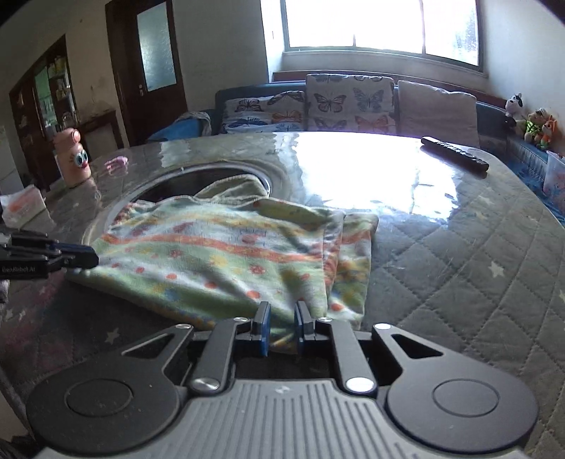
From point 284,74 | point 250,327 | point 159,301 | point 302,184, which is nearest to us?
point 250,327

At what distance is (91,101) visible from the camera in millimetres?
2067

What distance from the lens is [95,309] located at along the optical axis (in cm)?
20.1

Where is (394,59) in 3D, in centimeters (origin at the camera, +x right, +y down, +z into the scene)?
(105.6, -175.5, 185.7)

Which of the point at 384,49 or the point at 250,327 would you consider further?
the point at 384,49

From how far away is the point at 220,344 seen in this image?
3.08 inches

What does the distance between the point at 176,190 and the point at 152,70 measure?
9.085 feet

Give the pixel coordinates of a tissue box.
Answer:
(21, 208)

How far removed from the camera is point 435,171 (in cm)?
38.2

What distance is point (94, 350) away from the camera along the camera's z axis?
167 mm

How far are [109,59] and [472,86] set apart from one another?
3717 mm

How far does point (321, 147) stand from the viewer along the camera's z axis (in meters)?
0.485

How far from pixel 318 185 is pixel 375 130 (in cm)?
147.7

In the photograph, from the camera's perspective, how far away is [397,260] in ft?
0.737

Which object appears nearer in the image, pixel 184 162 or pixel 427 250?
pixel 427 250

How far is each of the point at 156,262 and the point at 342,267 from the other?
6.42 inches

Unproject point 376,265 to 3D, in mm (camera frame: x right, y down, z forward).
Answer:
(84, 19, 223)

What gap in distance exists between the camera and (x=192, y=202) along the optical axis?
12.12 inches

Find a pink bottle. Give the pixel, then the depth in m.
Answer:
[72,159], 0.478 m
